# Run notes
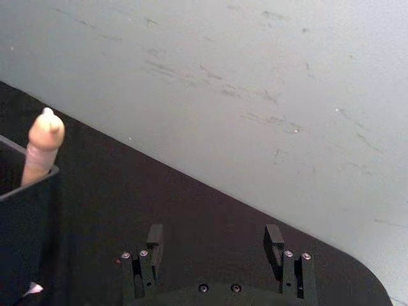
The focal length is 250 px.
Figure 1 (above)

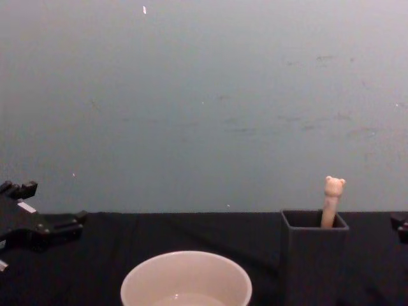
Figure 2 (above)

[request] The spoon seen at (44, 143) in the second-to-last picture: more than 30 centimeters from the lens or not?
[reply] Nope.
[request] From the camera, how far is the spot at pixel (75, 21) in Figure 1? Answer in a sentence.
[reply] The camera is 42.9 centimeters from the spot at pixel (75, 21) in Figure 1.
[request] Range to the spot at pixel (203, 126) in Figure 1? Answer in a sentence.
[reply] I'd say 42.7 centimeters.
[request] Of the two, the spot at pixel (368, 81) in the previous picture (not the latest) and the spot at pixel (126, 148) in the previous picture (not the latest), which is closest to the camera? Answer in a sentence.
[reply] The spot at pixel (368, 81) in the previous picture (not the latest) is nearer.
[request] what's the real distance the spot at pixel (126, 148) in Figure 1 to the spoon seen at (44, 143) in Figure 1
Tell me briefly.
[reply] 31.7 centimeters
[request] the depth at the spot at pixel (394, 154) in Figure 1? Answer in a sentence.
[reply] The depth is 35.3 centimeters.
